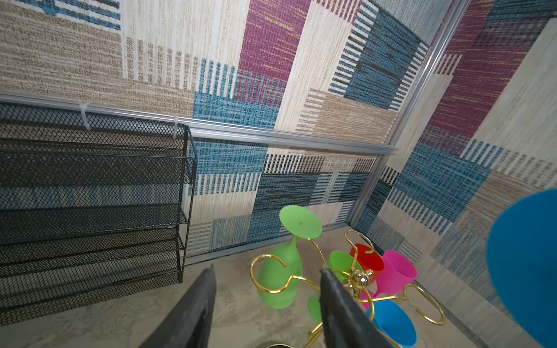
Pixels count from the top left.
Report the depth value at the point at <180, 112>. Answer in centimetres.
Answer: 41.0 cm
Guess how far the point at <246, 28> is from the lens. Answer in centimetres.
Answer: 38.7 cm
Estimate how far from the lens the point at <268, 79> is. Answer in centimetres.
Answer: 45.9 cm
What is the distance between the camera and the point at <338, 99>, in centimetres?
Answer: 58.9 cm
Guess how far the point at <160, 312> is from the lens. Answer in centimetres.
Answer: 43.8 cm
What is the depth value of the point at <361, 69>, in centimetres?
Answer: 57.2 cm
